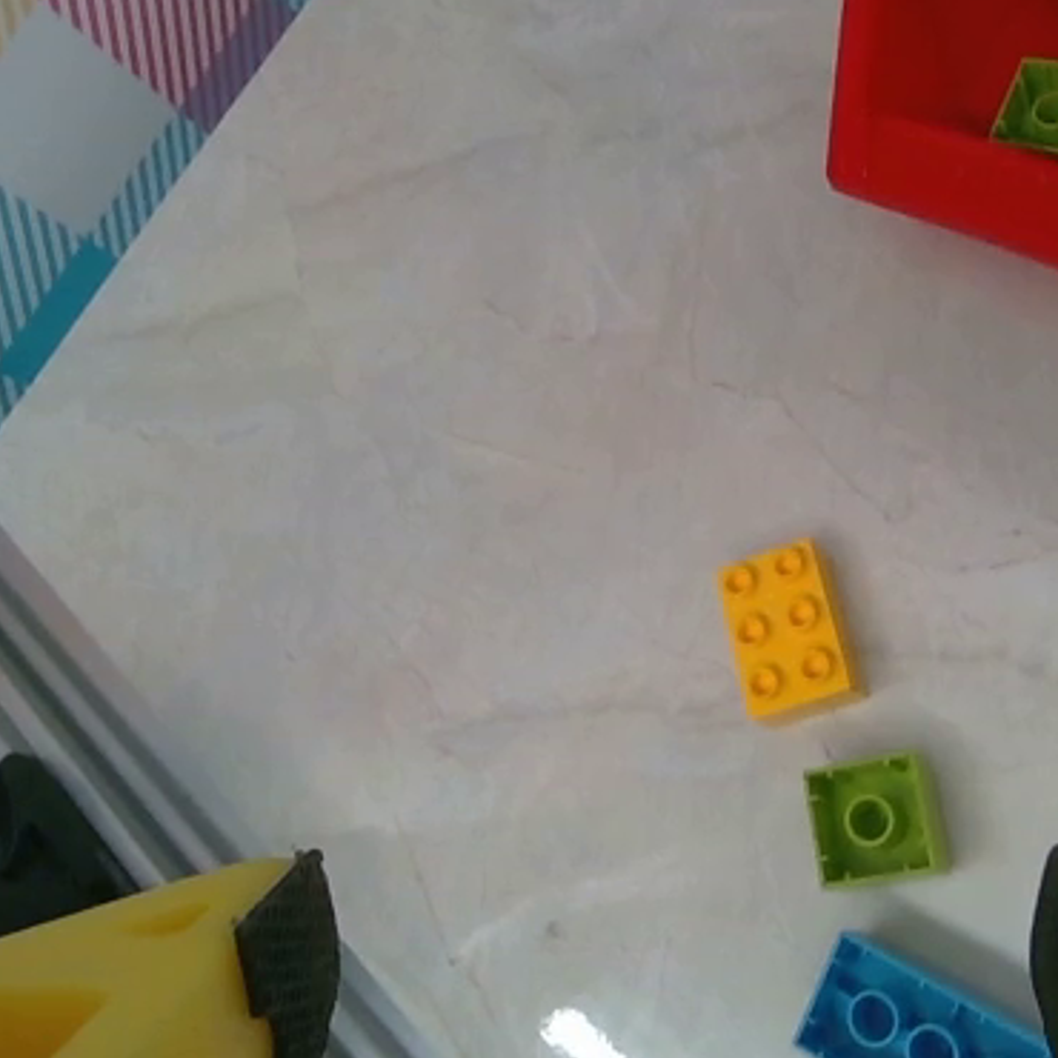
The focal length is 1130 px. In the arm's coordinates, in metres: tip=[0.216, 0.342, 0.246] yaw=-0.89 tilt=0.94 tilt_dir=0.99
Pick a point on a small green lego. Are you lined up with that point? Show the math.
Small green lego: pixel (876, 819)
Spot straight below the gripper: (1036, 962)
Error right in the picture: about -0.036 m
Error up in the picture: about 0.037 m
Picture right, in the arm's axes = (cos(yaw), sin(yaw)) = (cos(-0.89), sin(-0.89)) = (0.629, -0.777)
Picture up, in the arm's axes = (-sin(yaw), cos(yaw)) = (0.777, 0.629)
Move = error right * picture right + error up * picture up = -0.036 * (0.629, -0.777) + 0.037 * (0.777, 0.629) = (0.006, 0.051) m
New position = tip + move = (0.216, 0.342) + (0.006, 0.051) = (0.222, 0.393) m
Length of the move = sqrt(0.006^2 + 0.051^2) = 0.051 m
Lined up (within 0.02 m)? 0.051 >= 0.02, so no
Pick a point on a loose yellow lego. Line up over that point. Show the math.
Loose yellow lego: pixel (784, 630)
Spot straight below the gripper: (1036, 962)
Error right in the picture: about -0.056 m
Error up in the picture: about 0.091 m
Picture right, in the arm's axes = (cos(yaw), sin(yaw)) = (cos(-0.89), sin(-0.89)) = (0.629, -0.777)
Picture up, in the arm's axes = (-sin(yaw), cos(yaw)) = (0.777, 0.629)
Move = error right * picture right + error up * picture up = -0.056 * (0.629, -0.777) + 0.091 * (0.777, 0.629) = (0.035, 0.101) m
New position = tip + move = (0.216, 0.342) + (0.035, 0.101) = (0.251, 0.443) m
Length of the move = sqrt(0.035^2 + 0.101^2) = 0.107 m
Lined up already (within 0.02 m)? 0.107 >= 0.02, so no
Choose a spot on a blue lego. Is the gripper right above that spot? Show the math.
Blue lego: pixel (922, 1045)
Spot straight below the gripper: (1036, 962)
Error right in the picture: about -0.028 m
Error up in the picture: about -0.019 m
Picture right, in the arm's axes = (cos(yaw), sin(yaw)) = (cos(-0.89), sin(-0.89)) = (0.629, -0.777)
Picture up, in the arm's axes = (-sin(yaw), cos(yaw)) = (0.777, 0.629)
Move = error right * picture right + error up * picture up = -0.028 * (0.629, -0.777) + (-0.019) * (0.777, 0.629) = (-0.032, 0.010) m
New position = tip + move = (0.216, 0.342) + (-0.032, 0.010) = (0.184, 0.352) m
Length of the move = sqrt((-0.032)^2 + 0.010^2) = 0.034 m
Lined up (within 0.02 m)? 0.034 >= 0.02, so no
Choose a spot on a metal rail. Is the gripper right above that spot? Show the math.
Metal rail: pixel (107, 744)
Spot straight below the gripper: (1036, 962)
Error right in the picture: about -0.355 m
Error up in the picture: about 0.087 m
Picture right, in the arm's axes = (cos(yaw), sin(yaw)) = (cos(-0.89), sin(-0.89)) = (0.629, -0.777)
Picture up, in the arm's axes = (-sin(yaw), cos(yaw)) = (0.777, 0.629)
Move = error right * picture right + error up * picture up = -0.355 * (0.629, -0.777) + 0.087 * (0.777, 0.629) = (-0.156, 0.331) m
New position = tip + move = (0.216, 0.342) + (-0.156, 0.331) = (0.060, 0.673) m
Length of the move = sqrt((-0.156)^2 + 0.331^2) = 0.366 m
Lined up (within 0.02 m)? 0.366 >= 0.02, so no
